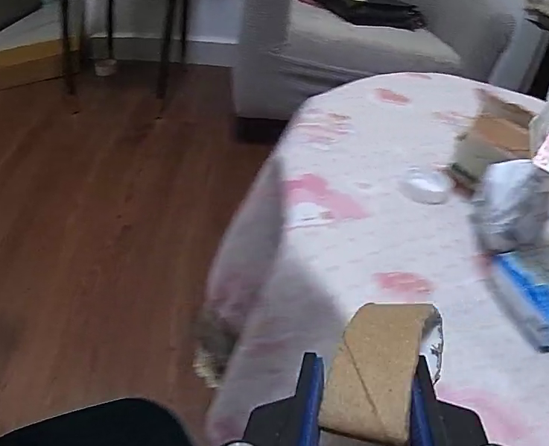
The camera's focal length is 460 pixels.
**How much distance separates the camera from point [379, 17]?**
1188 mm.

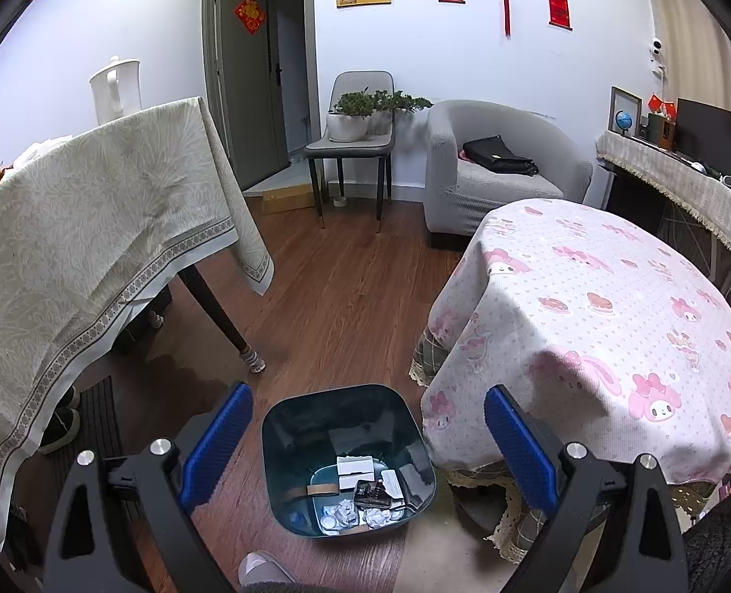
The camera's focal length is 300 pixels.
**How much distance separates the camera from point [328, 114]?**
1268 mm.

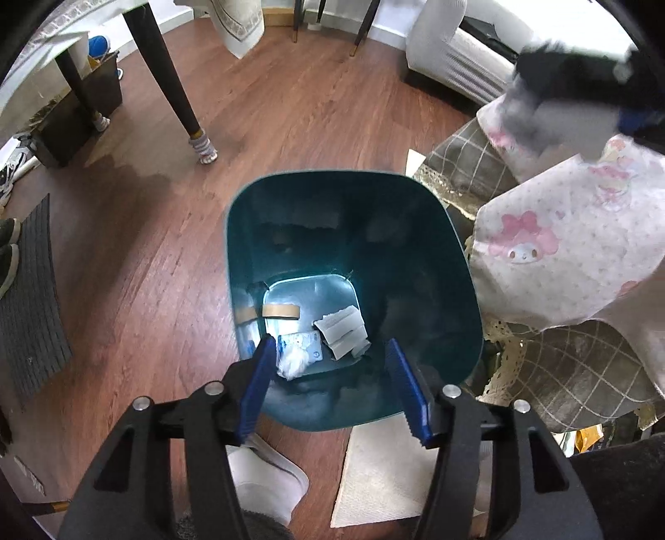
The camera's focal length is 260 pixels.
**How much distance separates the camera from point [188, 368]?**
390 mm.

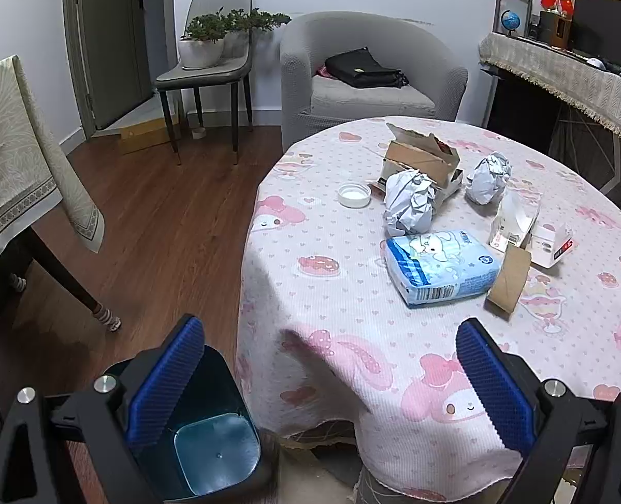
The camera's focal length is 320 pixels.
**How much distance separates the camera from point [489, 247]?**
245 mm.

